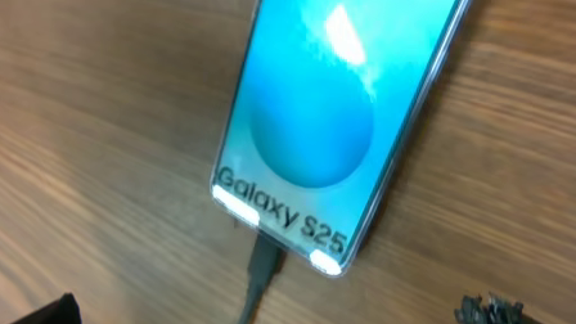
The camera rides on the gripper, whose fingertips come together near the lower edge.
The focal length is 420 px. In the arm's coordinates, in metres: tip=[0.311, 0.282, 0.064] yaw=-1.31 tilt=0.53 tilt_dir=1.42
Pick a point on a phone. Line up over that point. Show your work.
Phone: at (364, 0)
Going straight down, the gripper lands at: (368, 228)
Error right in the picture ≈ -0.006 m
Error up in the picture ≈ 0.078 m
Picture right, in the arm's axes = (cos(yaw), sin(yaw)) = (cos(-1.31), sin(-1.31)) = (0.258, -0.966)
Picture up, in the arm's axes = (-sin(yaw), cos(yaw)) = (0.966, 0.258)
Move = error right × picture right + error up × picture up = -0.006 × (0.258, -0.966) + 0.078 × (0.966, 0.258) = (0.074, 0.026) m
New position = tip + move = (0.311, 0.282) + (0.074, 0.026) = (0.385, 0.308) m
Length of the move = √(0.074² + 0.026²) = 0.078 m
Lined up to begin with (within 0.02 m)? 0.078 ≥ 0.02, so no
